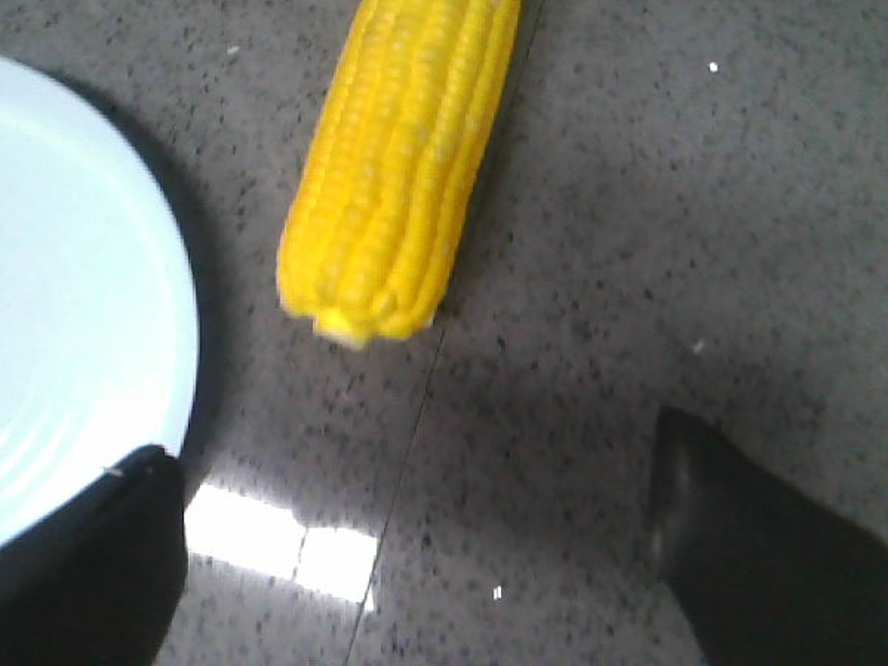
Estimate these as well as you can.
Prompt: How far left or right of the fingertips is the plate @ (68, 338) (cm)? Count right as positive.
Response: -11

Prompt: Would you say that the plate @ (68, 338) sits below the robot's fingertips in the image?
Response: no

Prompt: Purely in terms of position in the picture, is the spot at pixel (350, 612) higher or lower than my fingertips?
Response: lower

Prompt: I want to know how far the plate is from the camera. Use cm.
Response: 23

